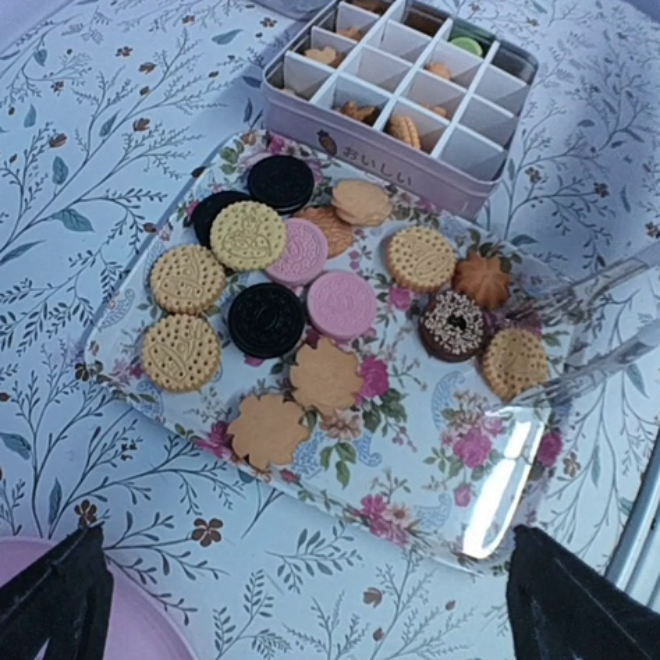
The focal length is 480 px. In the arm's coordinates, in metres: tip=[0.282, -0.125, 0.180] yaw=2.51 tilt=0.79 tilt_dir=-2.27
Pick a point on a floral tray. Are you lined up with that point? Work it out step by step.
Floral tray: pixel (426, 464)
Going straight down, the gripper lands at: (286, 512)
Gap right in the picture ≈ 0.084 m
Gap up in the picture ≈ 0.026 m
Picture right, in the arm's axes = (cos(yaw), sin(yaw)) = (cos(2.51), sin(2.51)) = (-0.807, 0.590)
Picture up, in the arm's axes = (-sin(yaw), cos(yaw)) = (-0.590, -0.807)
Move = gap right × picture right + gap up × picture up = 0.084 × (-0.807, 0.590) + 0.026 × (-0.590, -0.807) = (-0.083, 0.029) m
Goal = tip + move = (0.282, -0.125) + (-0.083, 0.029) = (0.199, -0.096) m
Length of the move = √((-0.083)² + 0.029²) = 0.088 m
Lined up (within 0.02 m)? 0.088 ≥ 0.02, so no
